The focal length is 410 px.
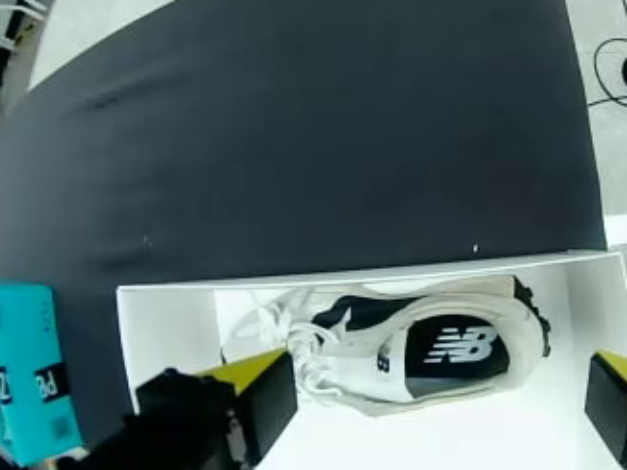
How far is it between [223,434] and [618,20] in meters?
1.414

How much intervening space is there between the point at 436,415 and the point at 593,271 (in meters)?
0.205

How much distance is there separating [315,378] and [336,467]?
0.154m

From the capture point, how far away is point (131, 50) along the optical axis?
0.549 meters

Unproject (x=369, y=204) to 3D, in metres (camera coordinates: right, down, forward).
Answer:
(0.052, -0.029, 0.379)

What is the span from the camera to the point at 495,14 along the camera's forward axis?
1.097ft

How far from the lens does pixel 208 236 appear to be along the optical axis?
0.454 meters

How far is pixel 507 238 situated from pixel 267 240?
0.780ft

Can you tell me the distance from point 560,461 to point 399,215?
29.2 cm

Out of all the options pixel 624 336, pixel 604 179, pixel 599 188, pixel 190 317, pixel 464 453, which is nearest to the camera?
pixel 624 336

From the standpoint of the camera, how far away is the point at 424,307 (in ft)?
0.906

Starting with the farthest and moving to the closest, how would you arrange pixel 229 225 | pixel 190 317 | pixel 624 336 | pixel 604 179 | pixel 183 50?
pixel 604 179
pixel 183 50
pixel 229 225
pixel 190 317
pixel 624 336

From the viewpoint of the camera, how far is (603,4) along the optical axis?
0.879m

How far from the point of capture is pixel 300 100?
16.34 inches

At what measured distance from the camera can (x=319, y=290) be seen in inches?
14.15

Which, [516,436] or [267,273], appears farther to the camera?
[267,273]

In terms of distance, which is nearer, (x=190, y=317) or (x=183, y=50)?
(x=190, y=317)

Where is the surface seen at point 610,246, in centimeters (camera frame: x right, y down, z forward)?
(79.6, 4.2, 88.1)

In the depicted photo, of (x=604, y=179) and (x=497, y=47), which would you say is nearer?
(x=497, y=47)

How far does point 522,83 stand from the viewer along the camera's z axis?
323 mm

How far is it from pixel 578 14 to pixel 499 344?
1196 millimetres

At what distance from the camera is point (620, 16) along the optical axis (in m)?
0.855

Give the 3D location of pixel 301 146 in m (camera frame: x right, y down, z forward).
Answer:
(-0.014, -0.089, 0.411)
